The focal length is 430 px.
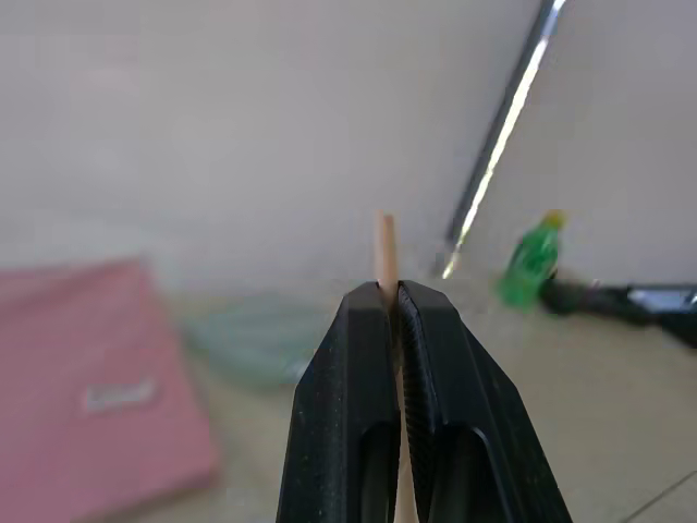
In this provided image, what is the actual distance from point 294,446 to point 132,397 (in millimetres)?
325

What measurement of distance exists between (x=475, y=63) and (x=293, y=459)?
2.907 ft

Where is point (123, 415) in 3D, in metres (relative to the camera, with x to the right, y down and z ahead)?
(-0.167, 0.113, 0.318)

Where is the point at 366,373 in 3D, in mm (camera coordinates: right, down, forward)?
(3, 16, 64)

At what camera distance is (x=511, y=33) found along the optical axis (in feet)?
2.675

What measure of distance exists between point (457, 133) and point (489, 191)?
7.27 inches

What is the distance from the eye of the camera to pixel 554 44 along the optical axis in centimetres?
81.2

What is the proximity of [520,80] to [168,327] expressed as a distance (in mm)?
798

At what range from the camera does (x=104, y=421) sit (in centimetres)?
31.1

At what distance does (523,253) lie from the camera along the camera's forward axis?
0.646m

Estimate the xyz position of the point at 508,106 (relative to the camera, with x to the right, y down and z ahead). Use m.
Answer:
(0.323, -0.322, 0.874)

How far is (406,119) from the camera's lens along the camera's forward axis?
31.32 inches

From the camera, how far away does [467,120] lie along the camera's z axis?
2.842 feet

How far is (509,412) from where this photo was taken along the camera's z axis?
0.206 ft

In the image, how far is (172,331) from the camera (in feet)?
1.323

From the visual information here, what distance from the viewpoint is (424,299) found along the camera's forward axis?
0.276 ft
